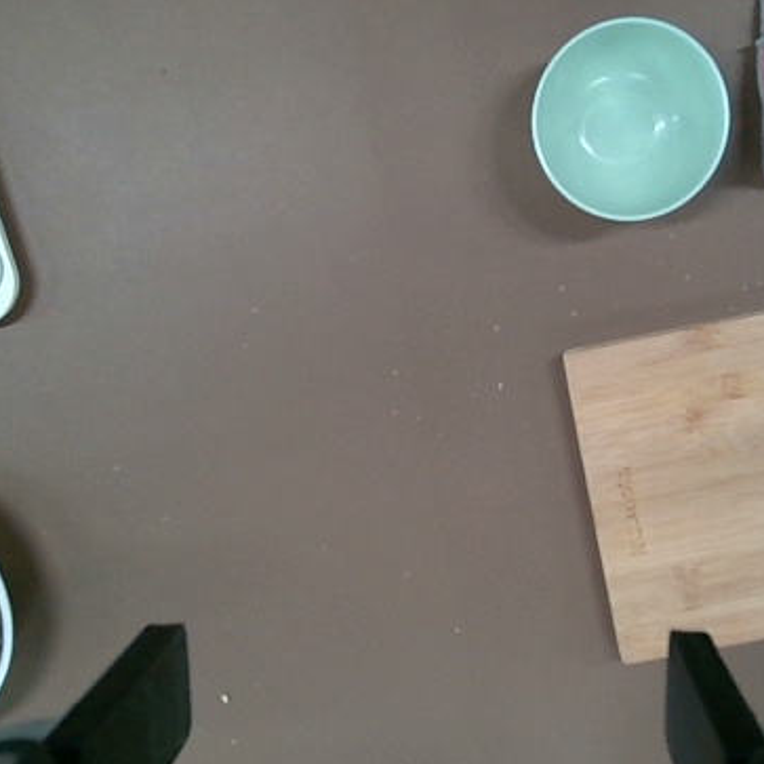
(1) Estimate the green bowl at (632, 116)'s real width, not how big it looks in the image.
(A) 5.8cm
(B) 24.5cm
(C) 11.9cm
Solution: (C)
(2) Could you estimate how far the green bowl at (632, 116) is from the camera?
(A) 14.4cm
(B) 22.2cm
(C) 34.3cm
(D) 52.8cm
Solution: (D)
